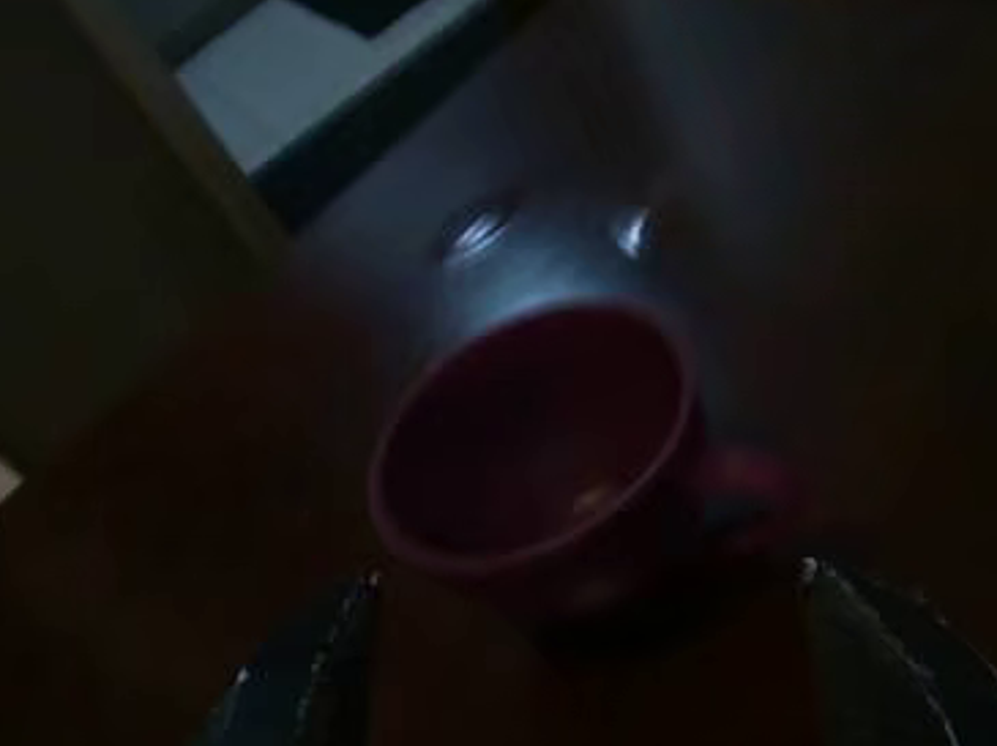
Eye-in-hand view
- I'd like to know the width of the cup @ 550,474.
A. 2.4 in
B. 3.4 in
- B
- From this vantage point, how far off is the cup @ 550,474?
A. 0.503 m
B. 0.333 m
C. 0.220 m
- B
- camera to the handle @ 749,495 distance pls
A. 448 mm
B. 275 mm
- B
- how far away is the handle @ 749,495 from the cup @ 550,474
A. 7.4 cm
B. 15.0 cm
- A
